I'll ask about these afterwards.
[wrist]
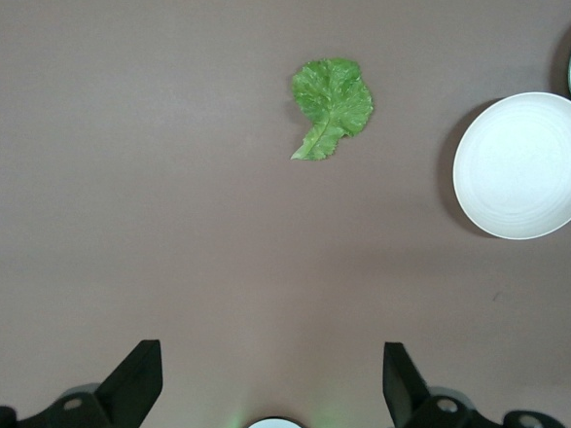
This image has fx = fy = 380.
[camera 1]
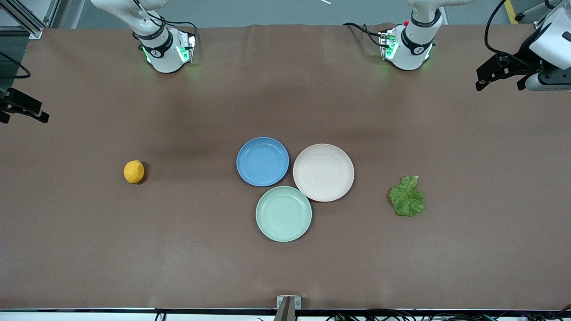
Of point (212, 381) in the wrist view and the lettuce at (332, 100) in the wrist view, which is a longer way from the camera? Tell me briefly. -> It would be point (212, 381) in the wrist view.
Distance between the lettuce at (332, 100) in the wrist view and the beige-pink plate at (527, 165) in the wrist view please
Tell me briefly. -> Best guess: 0.326 m.
